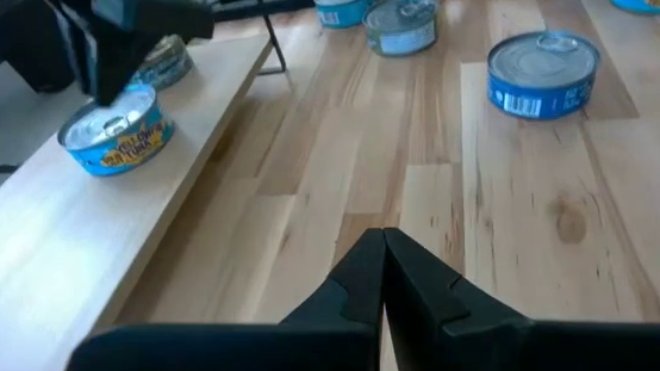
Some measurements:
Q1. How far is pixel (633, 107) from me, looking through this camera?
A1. around 28.6 cm

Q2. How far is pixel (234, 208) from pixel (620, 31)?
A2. around 40.1 cm

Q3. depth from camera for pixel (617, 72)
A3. around 31.7 cm

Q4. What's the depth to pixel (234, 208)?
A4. around 32.8 cm

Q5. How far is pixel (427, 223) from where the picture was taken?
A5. around 26.6 cm

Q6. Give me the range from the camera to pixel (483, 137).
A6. around 30.7 cm

